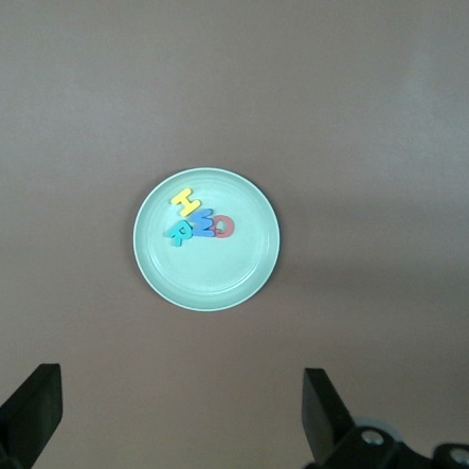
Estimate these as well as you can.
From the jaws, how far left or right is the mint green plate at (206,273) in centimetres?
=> 0.7cm to the right
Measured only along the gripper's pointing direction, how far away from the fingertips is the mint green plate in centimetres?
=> 42.3cm
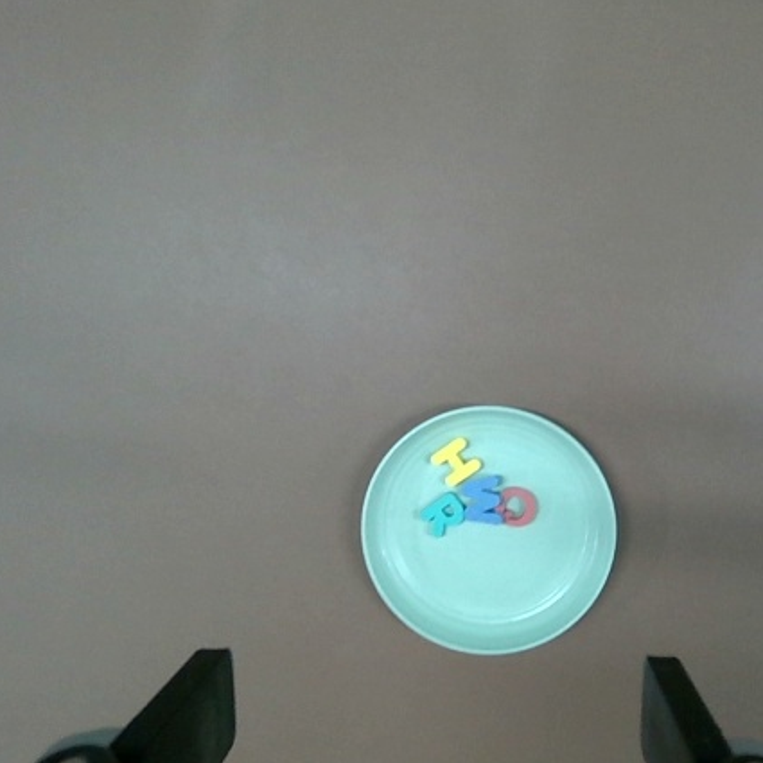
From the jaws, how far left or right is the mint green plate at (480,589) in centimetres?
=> 0.7cm to the right
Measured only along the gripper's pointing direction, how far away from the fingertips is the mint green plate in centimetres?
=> 39.8cm
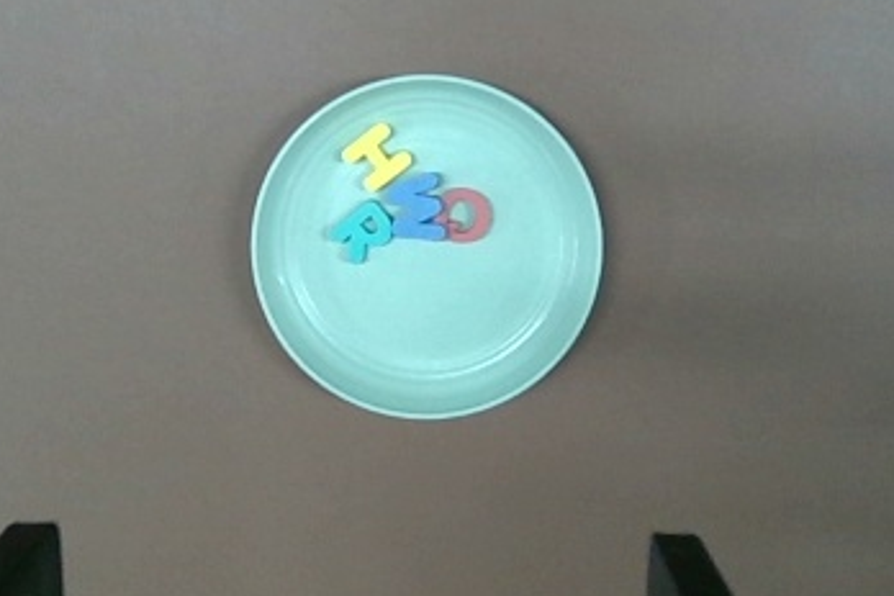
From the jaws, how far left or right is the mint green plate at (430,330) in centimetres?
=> 1.6cm to the right
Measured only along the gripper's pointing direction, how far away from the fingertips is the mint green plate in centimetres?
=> 42.7cm
